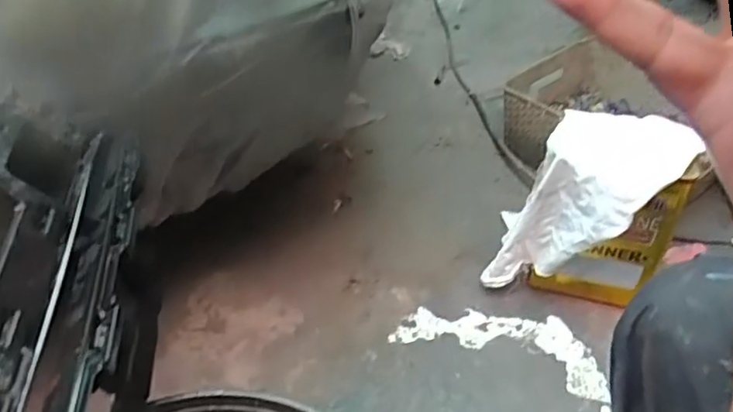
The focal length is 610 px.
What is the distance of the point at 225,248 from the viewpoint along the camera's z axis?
2.997 ft

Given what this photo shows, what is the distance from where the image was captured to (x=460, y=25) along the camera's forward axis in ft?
4.300

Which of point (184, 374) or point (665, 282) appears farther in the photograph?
point (184, 374)

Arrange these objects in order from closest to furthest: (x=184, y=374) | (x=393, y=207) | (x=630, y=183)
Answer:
(x=630, y=183) → (x=184, y=374) → (x=393, y=207)

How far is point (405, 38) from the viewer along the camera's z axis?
129.1 centimetres

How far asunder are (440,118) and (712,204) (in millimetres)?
463

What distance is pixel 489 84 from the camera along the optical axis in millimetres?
1195

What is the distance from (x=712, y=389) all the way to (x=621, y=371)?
64 millimetres

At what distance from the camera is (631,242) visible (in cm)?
75.4

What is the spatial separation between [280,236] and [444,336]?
0.964 ft

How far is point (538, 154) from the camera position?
1027 mm

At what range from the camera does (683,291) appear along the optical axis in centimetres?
36.6

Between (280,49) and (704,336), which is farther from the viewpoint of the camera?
(280,49)

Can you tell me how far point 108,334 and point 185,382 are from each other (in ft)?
1.538

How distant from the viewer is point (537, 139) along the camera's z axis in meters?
1.008

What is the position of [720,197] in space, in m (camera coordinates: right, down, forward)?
(0.532, -0.012, 0.920)

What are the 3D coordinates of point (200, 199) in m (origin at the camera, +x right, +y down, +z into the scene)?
(-0.200, -0.008, 0.738)

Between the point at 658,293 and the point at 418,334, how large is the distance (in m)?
0.487

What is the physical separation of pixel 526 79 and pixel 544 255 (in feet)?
1.201

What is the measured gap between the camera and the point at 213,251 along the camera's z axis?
2.982ft

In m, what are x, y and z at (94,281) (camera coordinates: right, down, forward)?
(-0.165, 0.046, 0.372)

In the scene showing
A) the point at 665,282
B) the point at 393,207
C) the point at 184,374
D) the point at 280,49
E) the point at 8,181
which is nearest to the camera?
the point at 8,181

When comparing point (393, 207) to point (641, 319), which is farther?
point (393, 207)
